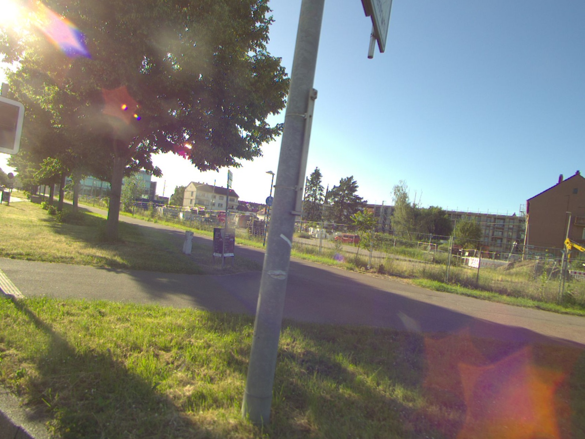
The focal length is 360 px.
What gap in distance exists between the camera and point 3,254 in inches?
330

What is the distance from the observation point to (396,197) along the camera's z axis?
231 ft

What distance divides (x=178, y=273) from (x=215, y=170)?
4.16m

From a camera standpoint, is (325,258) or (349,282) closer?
(349,282)

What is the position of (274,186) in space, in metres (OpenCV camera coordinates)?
(-0.14, -0.23, 2.66)

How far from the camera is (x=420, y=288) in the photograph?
41.6 ft

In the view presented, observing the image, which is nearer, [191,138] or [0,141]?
[0,141]

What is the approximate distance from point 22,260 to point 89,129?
18.6 feet

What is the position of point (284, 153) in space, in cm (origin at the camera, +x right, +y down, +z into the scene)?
(-6, -45, 260)

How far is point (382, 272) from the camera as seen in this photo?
1639 cm

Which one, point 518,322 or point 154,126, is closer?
point 518,322

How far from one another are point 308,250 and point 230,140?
9.85 m

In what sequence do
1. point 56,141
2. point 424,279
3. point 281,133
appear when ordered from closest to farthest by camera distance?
point 281,133 < point 424,279 < point 56,141

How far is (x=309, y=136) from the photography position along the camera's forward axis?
2.58 metres

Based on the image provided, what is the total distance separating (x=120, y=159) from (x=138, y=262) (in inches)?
194

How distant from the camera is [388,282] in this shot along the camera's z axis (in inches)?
514

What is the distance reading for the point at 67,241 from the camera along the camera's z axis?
486 inches

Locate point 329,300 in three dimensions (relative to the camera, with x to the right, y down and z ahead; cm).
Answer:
(89, 187, 862)

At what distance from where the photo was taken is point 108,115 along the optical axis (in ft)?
36.5

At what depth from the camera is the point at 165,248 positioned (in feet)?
46.2

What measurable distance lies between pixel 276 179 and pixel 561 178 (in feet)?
221

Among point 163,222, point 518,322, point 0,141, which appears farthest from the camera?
point 163,222

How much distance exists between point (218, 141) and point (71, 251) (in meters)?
5.50
